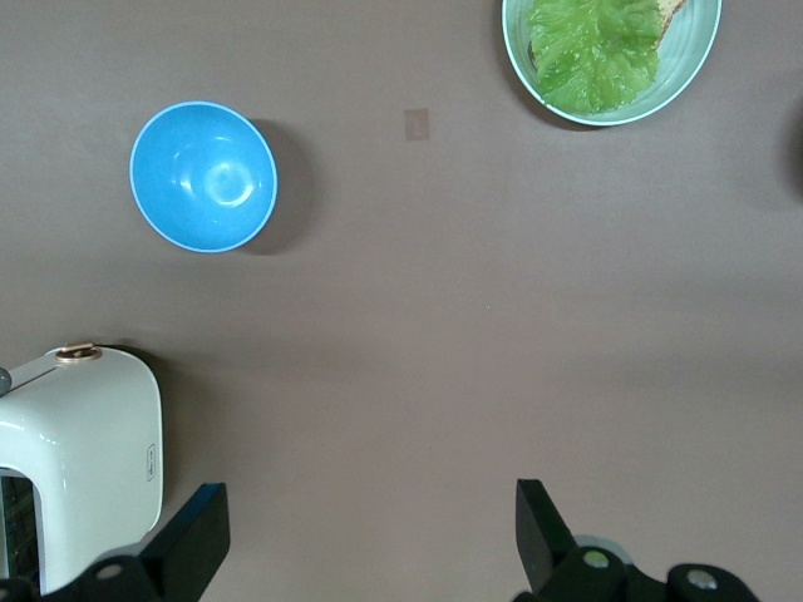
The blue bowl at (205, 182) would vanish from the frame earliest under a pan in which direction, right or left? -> Right
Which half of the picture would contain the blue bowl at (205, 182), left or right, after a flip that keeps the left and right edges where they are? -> Left
